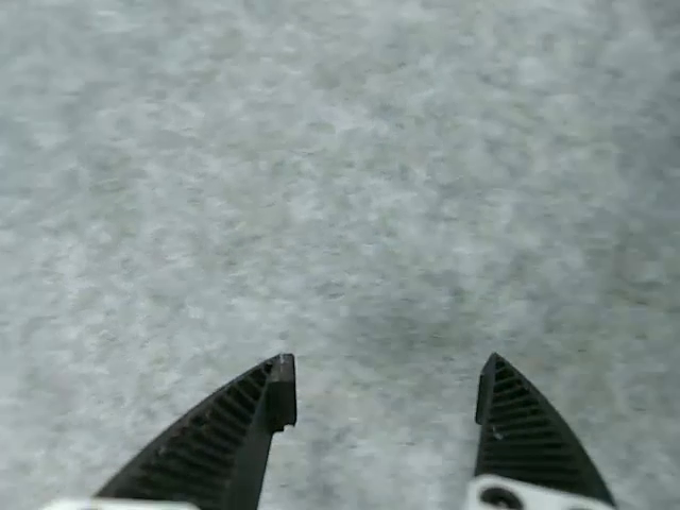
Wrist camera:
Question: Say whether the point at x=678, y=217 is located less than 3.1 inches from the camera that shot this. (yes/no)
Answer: no

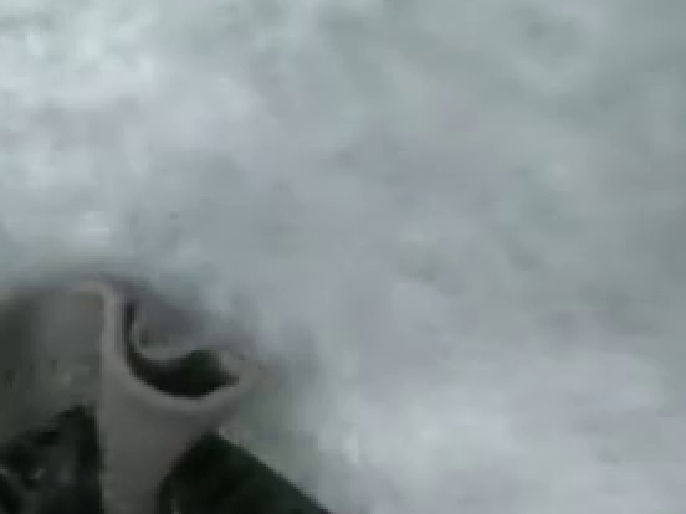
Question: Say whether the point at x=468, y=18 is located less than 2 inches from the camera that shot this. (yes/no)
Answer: no

